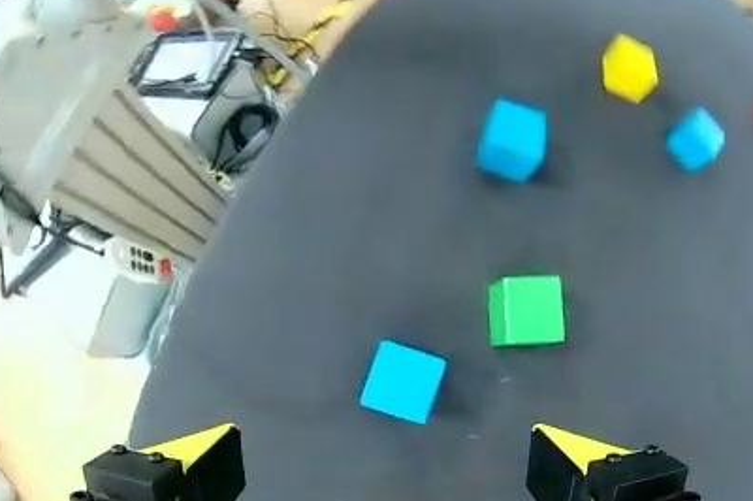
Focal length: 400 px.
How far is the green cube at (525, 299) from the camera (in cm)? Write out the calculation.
Actual span ≈ 3.1 cm
Edges: (524, 275), (528, 344)
Apparent span = √((528 - 524)² + (344 - 275)²) = 69 px
Depth = focal length × actual span / apparent span = 400 × 3.1 / 69 = 18.0 cm
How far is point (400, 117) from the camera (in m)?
0.216
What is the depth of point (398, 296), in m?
0.201
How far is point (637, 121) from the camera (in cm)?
22.3
